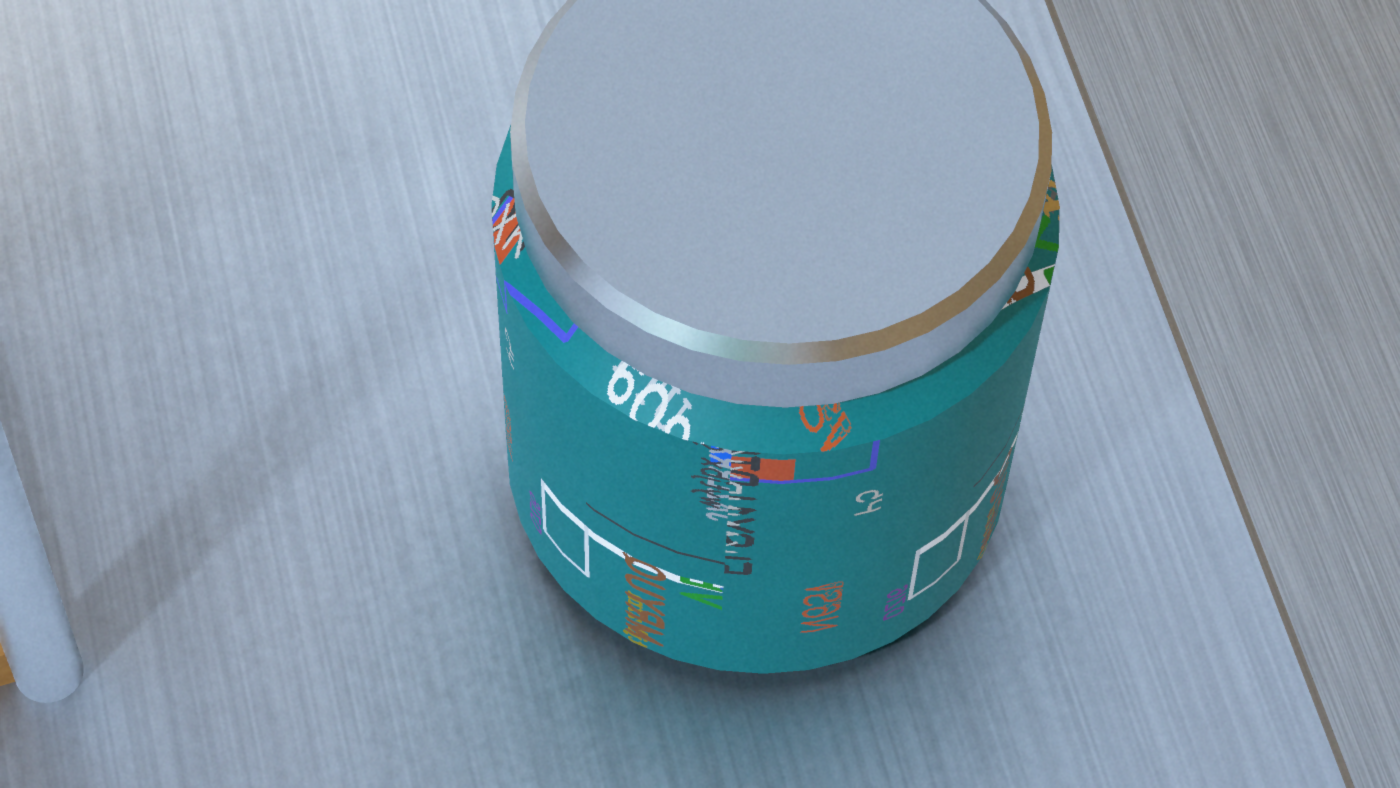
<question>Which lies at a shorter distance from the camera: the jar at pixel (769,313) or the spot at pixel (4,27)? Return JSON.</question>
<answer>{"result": "jar at pixel (769,313)"}</answer>
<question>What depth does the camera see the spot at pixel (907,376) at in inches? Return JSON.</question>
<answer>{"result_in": 16.5}</answer>
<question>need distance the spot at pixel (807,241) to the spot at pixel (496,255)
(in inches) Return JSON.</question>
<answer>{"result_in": 1.9}</answer>
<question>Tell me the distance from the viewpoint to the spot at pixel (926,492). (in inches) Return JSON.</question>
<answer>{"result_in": 17.5}</answer>
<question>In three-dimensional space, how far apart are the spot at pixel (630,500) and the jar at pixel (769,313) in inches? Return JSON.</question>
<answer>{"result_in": 1.9}</answer>
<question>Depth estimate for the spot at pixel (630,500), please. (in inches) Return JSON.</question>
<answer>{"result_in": 17.5}</answer>
